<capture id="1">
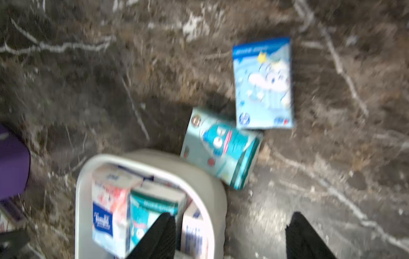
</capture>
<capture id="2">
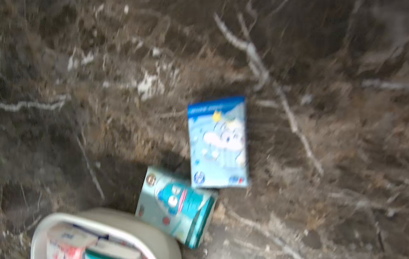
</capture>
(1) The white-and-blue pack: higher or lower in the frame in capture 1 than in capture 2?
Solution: higher
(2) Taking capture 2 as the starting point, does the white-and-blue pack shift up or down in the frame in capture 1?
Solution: up
